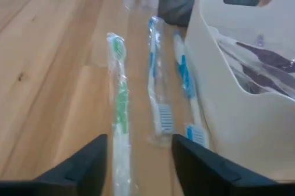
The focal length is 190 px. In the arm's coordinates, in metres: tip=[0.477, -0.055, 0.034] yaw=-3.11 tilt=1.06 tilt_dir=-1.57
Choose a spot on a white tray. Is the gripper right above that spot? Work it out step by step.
White tray: at (254, 104)
Going straight down, the gripper lands at: (135, 168)
Offset right in the picture ≈ 0.067 m
Offset up in the picture ≈ 0.018 m
Picture right, in the arm's axes = (cos(yaw), sin(yaw)) = (cos(-3.11), sin(-3.11)) = (-1.000, -0.032)
Picture up, in the arm's axes = (-sin(yaw), cos(yaw)) = (0.032, -1.000)
Move = offset right × picture right + offset up × picture up = 0.067 × (-1.000, -0.032) + 0.018 × (0.032, -1.000) = (-0.066, -0.020) m
Target = tip + move = (0.477, -0.055) + (-0.066, -0.020) = (0.411, -0.075) m
Distance to move = √((-0.066)² + (-0.020)²) = 0.069 m
Lined up (within 0.02 m)? 0.069 ≥ 0.02, so no
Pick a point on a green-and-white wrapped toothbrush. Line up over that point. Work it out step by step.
Green-and-white wrapped toothbrush: at (120, 116)
Going straight down, the gripper lands at: (135, 168)
Offset right in the picture ≈ -0.013 m
Offset up in the picture ≈ 0.046 m
Picture right, in the arm's axes = (cos(yaw), sin(yaw)) = (cos(-3.11), sin(-3.11)) = (-1.000, -0.032)
Picture up, in the arm's axes = (-sin(yaw), cos(yaw)) = (0.032, -1.000)
Move = offset right × picture right + offset up × picture up = -0.013 × (-1.000, -0.032) + 0.046 × (0.032, -1.000) = (0.014, -0.046) m
Target = tip + move = (0.477, -0.055) + (0.014, -0.046) = (0.491, -0.101) m
Distance to move = √(0.014² + (-0.046)²) = 0.048 m
Lined up before the move (within 0.02 m)? 0.048 ≥ 0.02, so no
